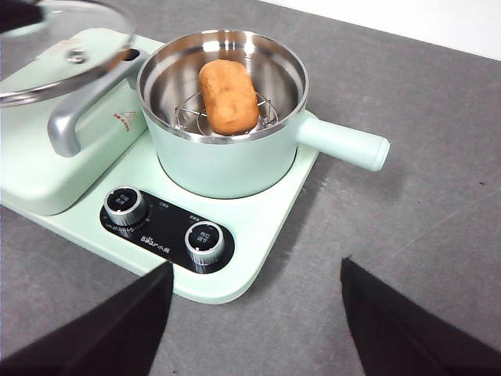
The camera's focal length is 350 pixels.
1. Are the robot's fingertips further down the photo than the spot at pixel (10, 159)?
yes
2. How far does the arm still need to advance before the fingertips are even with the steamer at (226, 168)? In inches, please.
7.6 in
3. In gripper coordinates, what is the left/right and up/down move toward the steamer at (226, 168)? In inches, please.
1.1 in left; 1.0 in down
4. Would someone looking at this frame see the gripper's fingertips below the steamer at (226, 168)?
yes
